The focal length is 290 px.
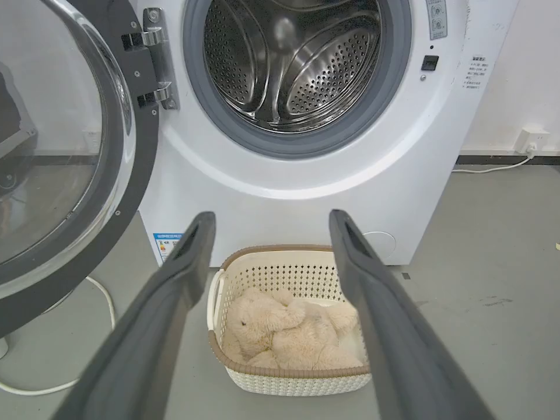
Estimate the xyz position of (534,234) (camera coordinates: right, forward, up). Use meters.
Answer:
(0.761, 0.825, -0.073)

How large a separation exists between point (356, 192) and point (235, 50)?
19.40 inches

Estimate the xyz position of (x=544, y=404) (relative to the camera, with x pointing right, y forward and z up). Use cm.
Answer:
(47.1, 48.0, -34.7)

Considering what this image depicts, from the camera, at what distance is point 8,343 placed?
0.559 metres

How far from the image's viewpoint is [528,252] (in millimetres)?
768

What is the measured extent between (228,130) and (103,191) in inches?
8.78

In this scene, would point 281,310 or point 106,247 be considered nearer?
point 106,247

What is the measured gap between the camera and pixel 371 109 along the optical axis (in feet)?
1.539

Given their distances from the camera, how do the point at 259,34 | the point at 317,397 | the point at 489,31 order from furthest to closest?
the point at 259,34 > the point at 317,397 > the point at 489,31

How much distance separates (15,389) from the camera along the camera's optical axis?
489 mm

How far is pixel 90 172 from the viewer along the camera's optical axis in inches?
13.76

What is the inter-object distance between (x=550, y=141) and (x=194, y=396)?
4.872 ft

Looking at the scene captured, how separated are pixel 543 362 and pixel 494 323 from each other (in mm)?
104

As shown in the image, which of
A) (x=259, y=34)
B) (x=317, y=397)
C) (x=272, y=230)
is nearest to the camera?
(x=317, y=397)

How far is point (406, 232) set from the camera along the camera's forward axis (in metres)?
0.622

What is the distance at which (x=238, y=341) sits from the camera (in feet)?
1.588

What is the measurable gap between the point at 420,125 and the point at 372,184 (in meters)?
0.130

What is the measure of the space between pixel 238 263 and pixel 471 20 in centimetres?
53.6

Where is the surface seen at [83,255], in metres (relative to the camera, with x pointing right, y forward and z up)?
(-0.265, 0.381, -0.062)

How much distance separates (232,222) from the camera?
58.8 cm

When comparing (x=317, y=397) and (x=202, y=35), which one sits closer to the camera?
(x=202, y=35)

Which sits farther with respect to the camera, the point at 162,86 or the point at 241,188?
the point at 241,188

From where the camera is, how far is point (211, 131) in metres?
0.487
